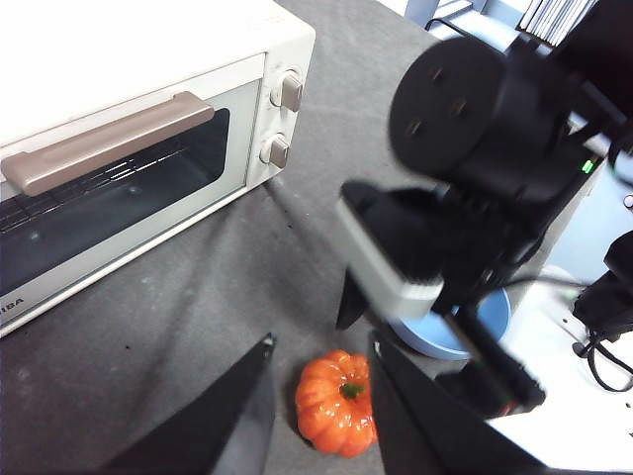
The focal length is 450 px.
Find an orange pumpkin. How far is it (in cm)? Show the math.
Position in the image: (332, 400)
Opposite edges: (328, 355), (340, 454)
Size in the image = √((340 - 328)² + (454 - 355)²) = 100 px
Real size ≈ 8.0 cm
Distance = focal length · real size / size in the image = 450 · 8.0 / 100 = 36.0 cm
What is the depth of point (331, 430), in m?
0.355
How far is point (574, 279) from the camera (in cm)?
59.6
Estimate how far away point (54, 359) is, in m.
0.376
